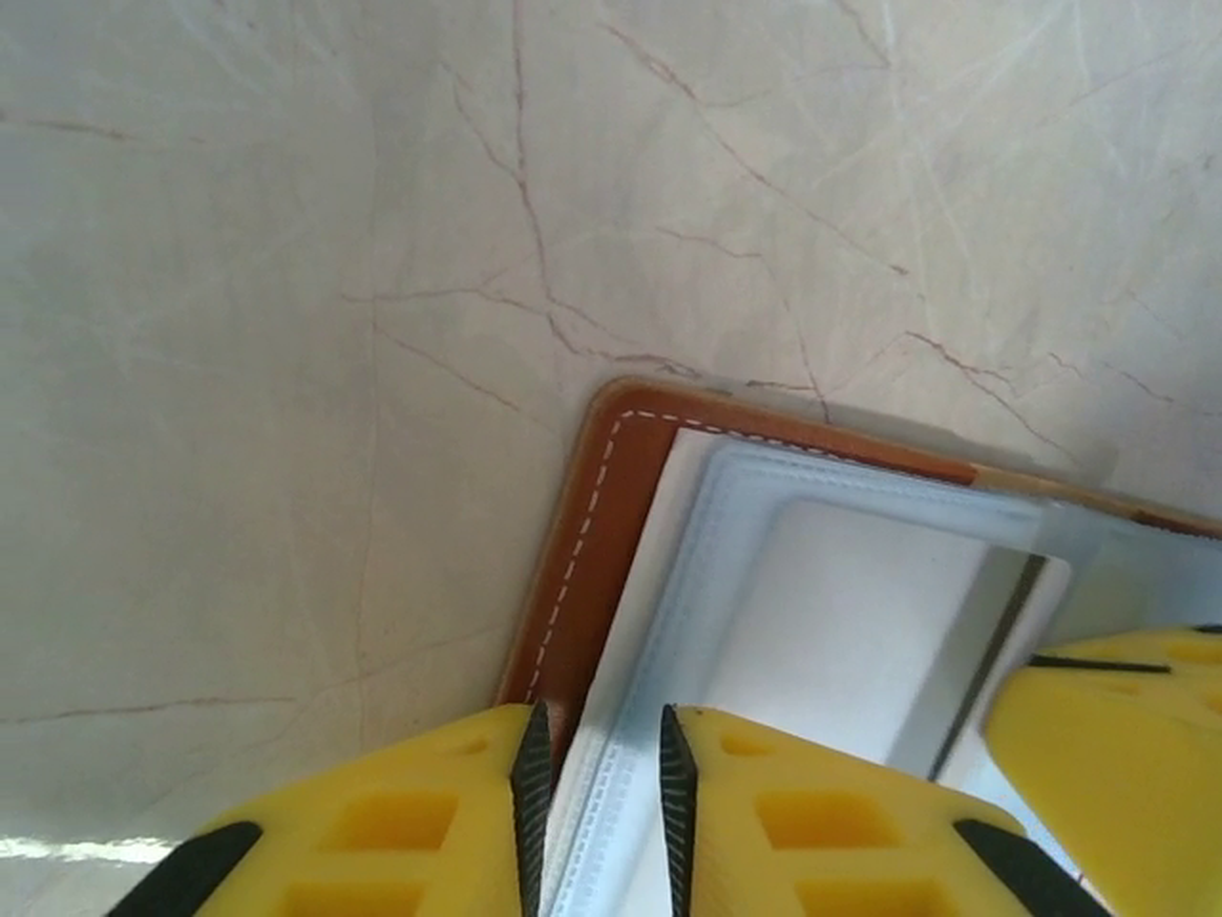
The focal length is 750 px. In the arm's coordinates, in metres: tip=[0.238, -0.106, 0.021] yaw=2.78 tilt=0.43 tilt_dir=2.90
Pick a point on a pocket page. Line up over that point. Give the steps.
Pocket page: pixel (619, 765)
Spot straight below the gripper: (594, 726)
Error right in the picture ≈ 0.004 m
Error up in the picture ≈ -0.007 m
Picture right, in the arm's axes = (cos(yaw), sin(yaw)) = (cos(2.78), sin(2.78)) = (-0.935, 0.354)
Picture up, in the arm's axes = (-sin(yaw), cos(yaw)) = (-0.354, -0.935)
Move = error right * picture right + error up * picture up = 0.004 * (-0.935, 0.354) + (-0.007) * (-0.354, -0.935) = (-0.001, 0.008) m
Target = tip + move = (0.238, -0.106) + (-0.001, 0.008) = (0.237, -0.098) m
Distance to move = sqrt((-0.001)^2 + 0.008^2) = 0.008 m
Lined up already (within 0.02 m)? 0.008 < 0.02, so yes
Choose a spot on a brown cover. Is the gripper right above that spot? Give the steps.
Brown cover: pixel (583, 554)
Spot straight below the gripper: (594, 726)
Error right in the picture ≈ 0.000 m
Error up in the picture ≈ 0.025 m
Picture right, in the arm's axes = (cos(yaw), sin(yaw)) = (cos(2.78), sin(2.78)) = (-0.935, 0.354)
Picture up, in the arm's axes = (-sin(yaw), cos(yaw)) = (-0.354, -0.935)
Move = error right * picture right + error up * picture up = 0.000 * (-0.935, 0.354) + 0.025 * (-0.354, -0.935) = (-0.009, -0.023) m
Target = tip + move = (0.238, -0.106) + (-0.009, -0.023) = (0.229, -0.129) m
Distance to move = sqrt((-0.009)^2 + (-0.023)^2) = 0.025 m
Lined up (within 0.02 m)? 0.025 >= 0.02, so no
